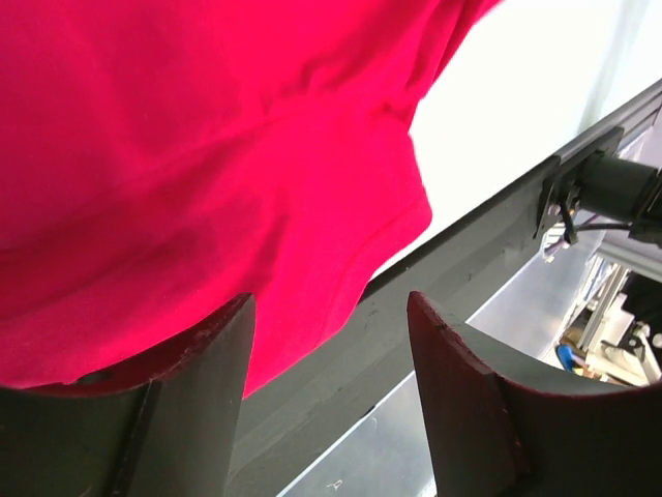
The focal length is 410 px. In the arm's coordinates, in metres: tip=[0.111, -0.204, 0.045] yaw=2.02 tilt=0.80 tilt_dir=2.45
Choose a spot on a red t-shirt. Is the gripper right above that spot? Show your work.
Red t-shirt: pixel (203, 152)
Going straight down, the gripper lands at: (272, 260)
Gap right in the image ≈ -0.021 m
Gap up in the image ≈ 0.051 m
Image right, in the arm's axes = (cos(yaw), sin(yaw)) = (cos(2.02), sin(2.02)) = (-0.434, 0.901)
Image up, in the arm's axes = (-sin(yaw), cos(yaw)) = (-0.901, -0.434)
Move = gap right × image right + gap up × image up = -0.021 × (-0.434, 0.901) + 0.051 × (-0.901, -0.434) = (-0.037, -0.041) m
New position = tip + move = (0.111, -0.204) + (-0.037, -0.041) = (0.074, -0.245) m
Length of the move = √((-0.037)² + (-0.041)²) = 0.055 m
Lined up (within 0.02 m)? 0.055 ≥ 0.02, so no
